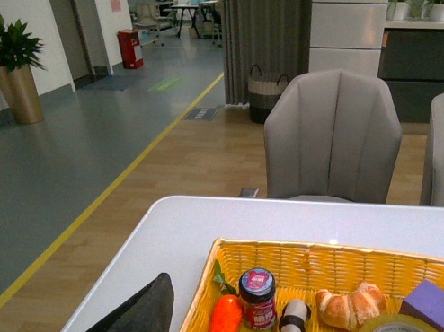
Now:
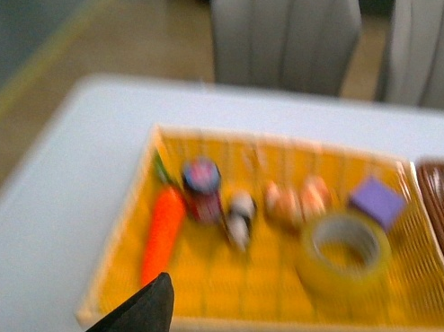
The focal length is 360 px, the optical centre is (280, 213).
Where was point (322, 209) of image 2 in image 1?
[376, 314]
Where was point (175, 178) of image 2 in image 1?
[233, 285]
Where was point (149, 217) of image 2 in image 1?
[208, 324]
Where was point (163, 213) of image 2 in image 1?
[220, 319]
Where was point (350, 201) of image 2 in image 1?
[406, 305]
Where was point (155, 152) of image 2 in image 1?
[215, 261]
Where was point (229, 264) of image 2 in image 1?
out of view
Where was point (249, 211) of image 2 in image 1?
[303, 316]
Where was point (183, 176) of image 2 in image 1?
[240, 283]
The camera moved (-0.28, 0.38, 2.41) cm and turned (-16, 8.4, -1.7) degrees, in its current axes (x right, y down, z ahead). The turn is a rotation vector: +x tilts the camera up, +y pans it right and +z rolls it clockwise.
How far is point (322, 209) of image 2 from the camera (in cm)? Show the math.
Same point in image 1: (376, 314)
Lens distortion: small
Corrected for the turn = (376, 314) rotated by (16, -8.4, 1.7) degrees = (317, 211)
Shift in x = 317 - 322 = -5 px, too small to triangulate
Depth ~ 47.5 cm
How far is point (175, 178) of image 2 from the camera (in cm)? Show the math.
Same point in image 1: (233, 285)
Lens distortion: small
Corrected for the turn = (233, 285) rotated by (16, -8.4, 1.7) degrees = (178, 182)
Shift in y = 182 - 178 = 4 px, too small to triangulate
Depth ~ 49.6 cm
